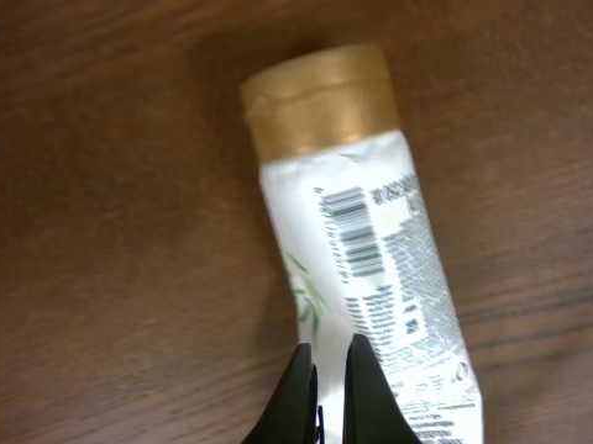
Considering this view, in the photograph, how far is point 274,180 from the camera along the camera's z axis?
0.401 ft

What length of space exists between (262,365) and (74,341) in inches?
3.39

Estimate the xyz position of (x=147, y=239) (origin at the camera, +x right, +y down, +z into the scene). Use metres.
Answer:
(-0.063, 0.008, 0.176)

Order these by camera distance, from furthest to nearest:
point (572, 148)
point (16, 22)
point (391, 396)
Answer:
point (16, 22) → point (572, 148) → point (391, 396)

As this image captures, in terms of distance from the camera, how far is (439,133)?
154mm

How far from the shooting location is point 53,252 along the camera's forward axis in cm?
18.2

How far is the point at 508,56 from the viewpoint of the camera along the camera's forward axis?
5.82 inches

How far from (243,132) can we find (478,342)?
12.9cm

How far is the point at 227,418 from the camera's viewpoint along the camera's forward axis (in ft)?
0.590

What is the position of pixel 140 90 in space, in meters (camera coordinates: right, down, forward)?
(-0.064, -0.054, 0.169)

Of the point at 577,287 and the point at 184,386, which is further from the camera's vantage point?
the point at 184,386

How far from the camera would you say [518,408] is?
0.161m

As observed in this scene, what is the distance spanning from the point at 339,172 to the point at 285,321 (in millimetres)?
82

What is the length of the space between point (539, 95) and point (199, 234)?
0.482ft

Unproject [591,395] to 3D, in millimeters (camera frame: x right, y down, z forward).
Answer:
(122, 72, 156)

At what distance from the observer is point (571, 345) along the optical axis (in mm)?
155

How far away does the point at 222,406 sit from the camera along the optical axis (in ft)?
0.589

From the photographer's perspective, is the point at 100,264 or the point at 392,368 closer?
the point at 392,368

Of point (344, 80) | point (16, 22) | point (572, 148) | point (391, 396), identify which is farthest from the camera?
point (16, 22)

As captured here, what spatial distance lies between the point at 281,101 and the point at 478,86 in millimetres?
84

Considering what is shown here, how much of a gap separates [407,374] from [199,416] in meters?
0.104

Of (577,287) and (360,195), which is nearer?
(360,195)

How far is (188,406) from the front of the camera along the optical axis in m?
0.182
